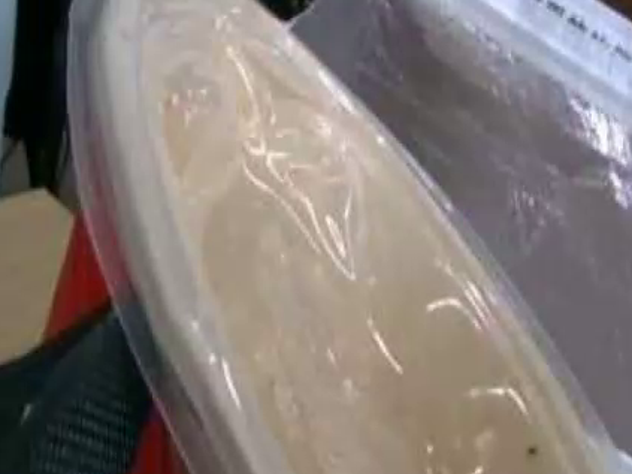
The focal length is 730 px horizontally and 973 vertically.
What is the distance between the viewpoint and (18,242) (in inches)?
23.02

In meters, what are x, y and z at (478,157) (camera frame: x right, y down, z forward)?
(0.074, -0.026, 0.325)

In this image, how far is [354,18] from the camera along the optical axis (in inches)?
12.53

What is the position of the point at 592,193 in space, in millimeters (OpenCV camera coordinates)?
(123, -14, 311)

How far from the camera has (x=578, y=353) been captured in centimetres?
32.0

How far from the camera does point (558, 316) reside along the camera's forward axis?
1.056 feet

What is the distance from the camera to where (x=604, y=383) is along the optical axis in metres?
0.316

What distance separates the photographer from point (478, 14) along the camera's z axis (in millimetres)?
314

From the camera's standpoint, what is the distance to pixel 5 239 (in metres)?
0.582

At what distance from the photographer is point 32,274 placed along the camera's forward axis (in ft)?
1.855

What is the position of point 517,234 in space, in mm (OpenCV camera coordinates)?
(92, 0, 324)

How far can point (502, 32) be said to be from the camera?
31.2 centimetres
